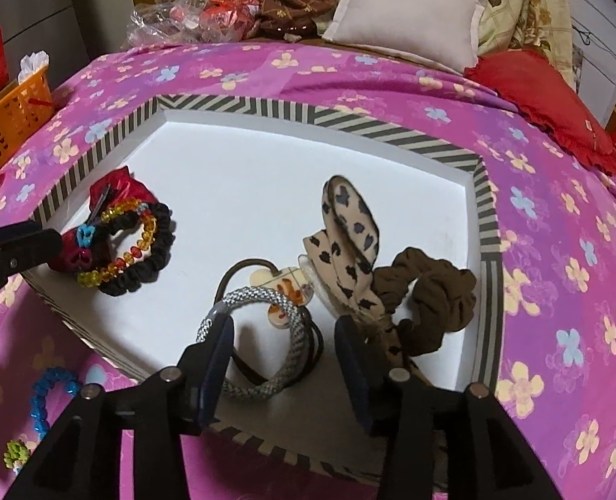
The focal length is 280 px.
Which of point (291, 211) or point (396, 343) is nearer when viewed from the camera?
point (396, 343)

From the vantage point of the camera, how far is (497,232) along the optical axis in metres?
0.141

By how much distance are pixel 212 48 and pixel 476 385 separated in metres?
0.673

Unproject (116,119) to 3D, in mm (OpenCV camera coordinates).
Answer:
(-234, -165, 257)

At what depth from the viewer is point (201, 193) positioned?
0.197 m

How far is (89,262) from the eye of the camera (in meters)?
0.143

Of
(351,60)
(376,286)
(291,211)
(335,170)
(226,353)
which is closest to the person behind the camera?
(226,353)

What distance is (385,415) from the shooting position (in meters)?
0.066

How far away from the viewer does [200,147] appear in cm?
23.0

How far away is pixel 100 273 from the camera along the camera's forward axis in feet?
0.453

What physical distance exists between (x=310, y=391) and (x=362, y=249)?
0.243 feet

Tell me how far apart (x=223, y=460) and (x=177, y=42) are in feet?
2.853

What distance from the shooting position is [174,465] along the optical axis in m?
0.041

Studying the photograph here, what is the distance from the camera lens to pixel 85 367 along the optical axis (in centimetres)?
12.0

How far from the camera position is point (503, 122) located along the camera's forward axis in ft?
1.035

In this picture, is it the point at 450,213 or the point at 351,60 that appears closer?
the point at 450,213

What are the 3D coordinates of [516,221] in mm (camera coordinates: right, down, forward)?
(191, -26, 198)

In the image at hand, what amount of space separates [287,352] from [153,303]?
85 millimetres

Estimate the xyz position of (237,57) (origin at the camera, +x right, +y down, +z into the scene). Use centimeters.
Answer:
(-11.7, -34.8, 40.1)

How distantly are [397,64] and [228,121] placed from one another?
1.050 feet

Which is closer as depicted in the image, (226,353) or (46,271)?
(226,353)

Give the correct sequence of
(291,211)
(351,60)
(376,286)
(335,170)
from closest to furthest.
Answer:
(376,286)
(291,211)
(335,170)
(351,60)

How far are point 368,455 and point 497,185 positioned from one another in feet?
0.836
